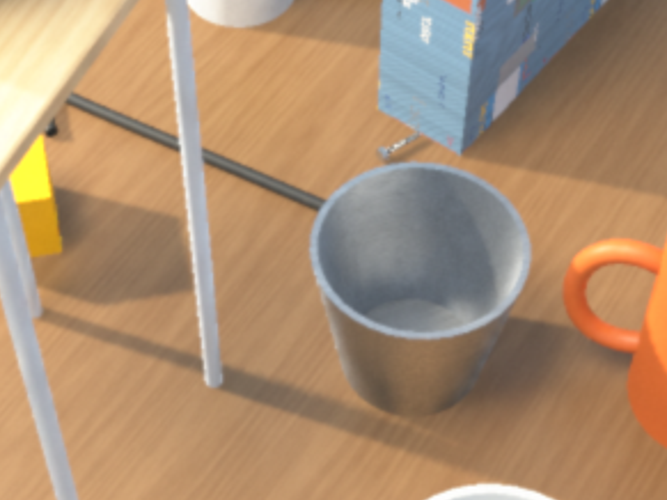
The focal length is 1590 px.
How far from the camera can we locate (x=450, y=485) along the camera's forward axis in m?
0.68

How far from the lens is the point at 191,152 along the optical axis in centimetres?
57.7

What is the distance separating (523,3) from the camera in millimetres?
750

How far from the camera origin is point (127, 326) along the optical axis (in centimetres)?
72.4

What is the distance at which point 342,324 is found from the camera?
644 mm

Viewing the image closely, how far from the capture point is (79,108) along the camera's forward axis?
0.80 metres
